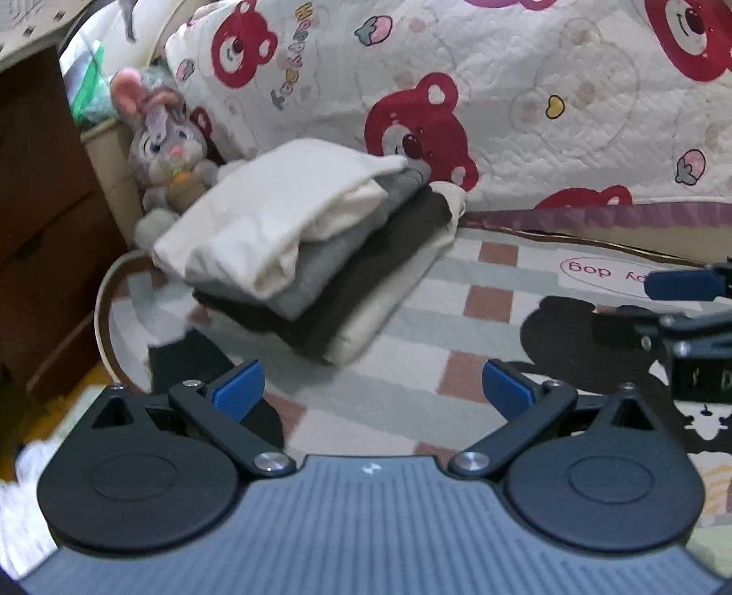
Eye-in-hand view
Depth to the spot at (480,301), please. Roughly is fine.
48 centimeters.
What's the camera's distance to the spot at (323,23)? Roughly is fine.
51 centimeters.
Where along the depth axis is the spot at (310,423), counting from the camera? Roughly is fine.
36 centimeters.
